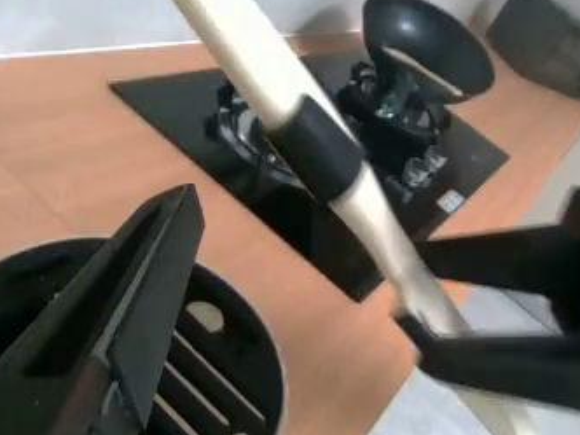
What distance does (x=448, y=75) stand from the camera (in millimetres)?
999

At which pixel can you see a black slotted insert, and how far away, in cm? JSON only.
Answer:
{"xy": [193, 385], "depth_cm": 25.3}

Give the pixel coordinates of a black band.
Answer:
[322, 140]

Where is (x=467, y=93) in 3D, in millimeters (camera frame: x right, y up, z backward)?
(303, 212, -945)

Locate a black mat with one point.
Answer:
(322, 203)

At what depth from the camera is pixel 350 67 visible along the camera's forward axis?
1.025 meters

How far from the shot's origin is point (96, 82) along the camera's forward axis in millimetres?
716

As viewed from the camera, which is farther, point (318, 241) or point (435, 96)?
point (435, 96)

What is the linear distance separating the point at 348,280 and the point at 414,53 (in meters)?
0.528

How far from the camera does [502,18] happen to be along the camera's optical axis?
1.562 metres

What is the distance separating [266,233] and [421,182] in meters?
0.301

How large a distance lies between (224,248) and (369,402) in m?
0.212

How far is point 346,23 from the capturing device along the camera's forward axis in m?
1.109

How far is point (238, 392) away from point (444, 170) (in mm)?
712

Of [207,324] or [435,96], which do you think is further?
[435,96]

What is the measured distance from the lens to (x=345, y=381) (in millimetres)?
561

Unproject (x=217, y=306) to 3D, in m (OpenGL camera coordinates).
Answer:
(-0.035, -0.044, -0.291)

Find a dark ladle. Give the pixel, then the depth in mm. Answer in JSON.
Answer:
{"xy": [425, 46], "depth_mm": 1012}

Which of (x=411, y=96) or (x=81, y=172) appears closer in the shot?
(x=81, y=172)

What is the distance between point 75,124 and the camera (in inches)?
26.19

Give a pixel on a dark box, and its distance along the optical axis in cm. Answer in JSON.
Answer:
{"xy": [566, 46], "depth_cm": 149.8}

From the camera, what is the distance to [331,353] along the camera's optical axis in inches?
22.90
